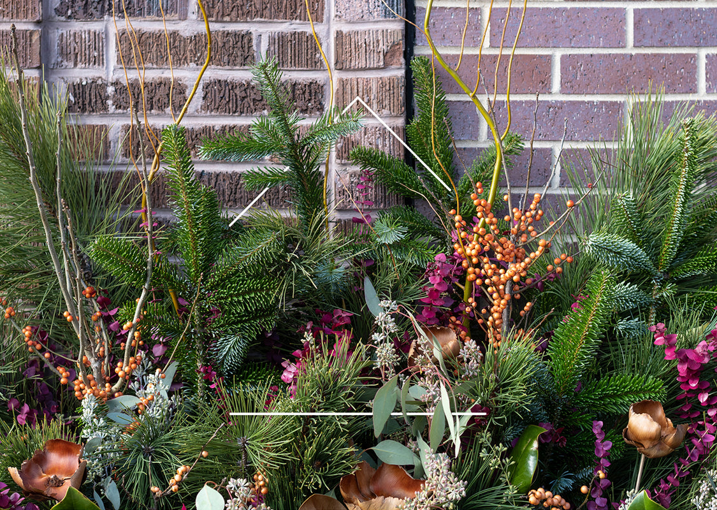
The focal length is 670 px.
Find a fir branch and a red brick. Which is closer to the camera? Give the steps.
Fir branch: at (679, 198), depth ≈ 81.1 cm
Red brick: at (190, 49), depth ≈ 101.6 cm
Compare the depths: 81.1 < 101.6
Closer to the camera: fir branch
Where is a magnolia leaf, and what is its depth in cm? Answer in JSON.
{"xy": [524, 459], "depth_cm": 69.6}
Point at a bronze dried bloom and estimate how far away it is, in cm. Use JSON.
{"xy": [51, 470], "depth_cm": 67.4}
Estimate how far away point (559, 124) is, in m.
1.053
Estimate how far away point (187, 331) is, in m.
0.783
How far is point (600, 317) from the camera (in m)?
0.743
